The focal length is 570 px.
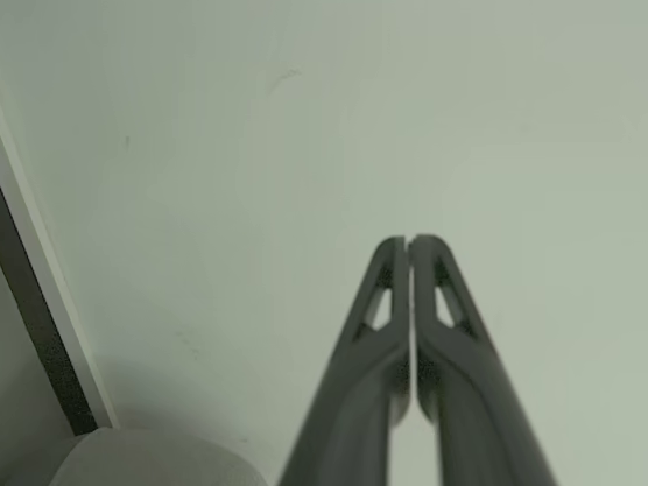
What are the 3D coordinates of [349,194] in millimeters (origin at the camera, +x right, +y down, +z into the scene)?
(28, -54, 629)

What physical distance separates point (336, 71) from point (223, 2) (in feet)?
0.40

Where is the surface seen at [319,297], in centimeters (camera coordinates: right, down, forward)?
(-0.4, 6.7, 71.7)

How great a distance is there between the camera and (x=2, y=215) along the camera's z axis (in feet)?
2.30

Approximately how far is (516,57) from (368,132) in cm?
16.5

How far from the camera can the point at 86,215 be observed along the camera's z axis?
0.69 meters

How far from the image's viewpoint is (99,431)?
76.5cm

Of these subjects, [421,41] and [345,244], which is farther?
[345,244]

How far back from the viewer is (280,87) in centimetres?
57.2

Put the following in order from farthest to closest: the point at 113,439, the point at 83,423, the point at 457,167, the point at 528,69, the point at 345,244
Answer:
the point at 83,423, the point at 113,439, the point at 345,244, the point at 457,167, the point at 528,69

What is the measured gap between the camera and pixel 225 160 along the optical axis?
627 millimetres

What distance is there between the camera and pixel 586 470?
83.4cm

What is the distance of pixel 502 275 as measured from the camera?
0.66 meters

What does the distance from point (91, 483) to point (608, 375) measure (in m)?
0.65

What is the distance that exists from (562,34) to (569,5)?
0.088ft

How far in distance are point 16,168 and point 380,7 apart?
43.8 centimetres

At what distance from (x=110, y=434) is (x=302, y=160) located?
1.412 feet

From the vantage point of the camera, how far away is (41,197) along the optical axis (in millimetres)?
690

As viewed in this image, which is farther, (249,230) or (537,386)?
(537,386)

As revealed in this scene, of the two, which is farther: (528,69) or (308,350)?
(308,350)

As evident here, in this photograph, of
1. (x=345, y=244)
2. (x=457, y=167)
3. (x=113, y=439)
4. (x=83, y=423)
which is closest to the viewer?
(x=457, y=167)

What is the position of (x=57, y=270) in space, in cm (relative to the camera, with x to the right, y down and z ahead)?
(-32.3, 3.3, 74.1)

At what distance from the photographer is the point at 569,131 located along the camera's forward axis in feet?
1.81
